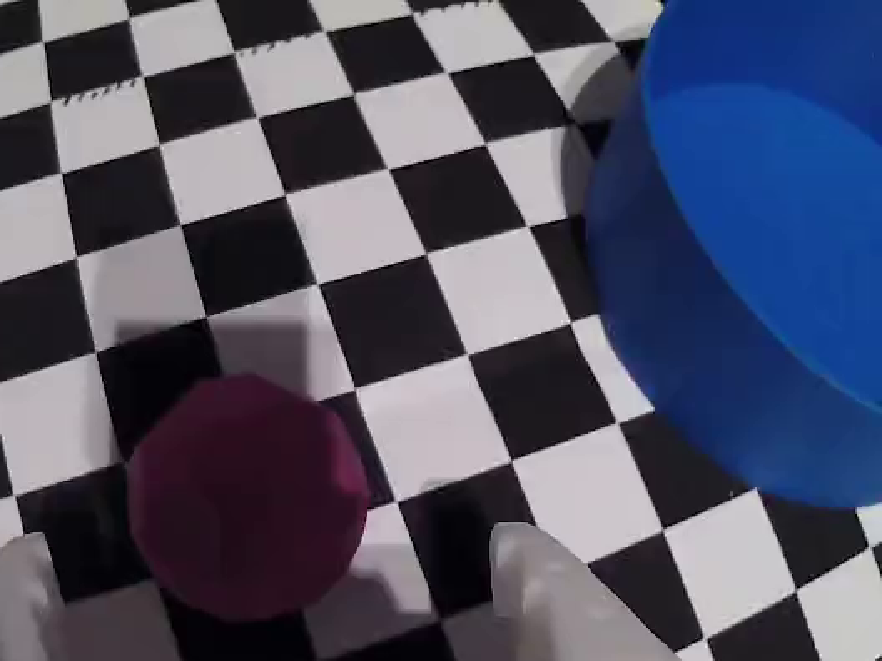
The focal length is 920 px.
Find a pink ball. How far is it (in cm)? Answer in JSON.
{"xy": [249, 491], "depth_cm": 11.5}
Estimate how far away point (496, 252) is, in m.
0.165
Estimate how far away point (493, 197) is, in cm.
16.9
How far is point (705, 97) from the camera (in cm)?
18.4
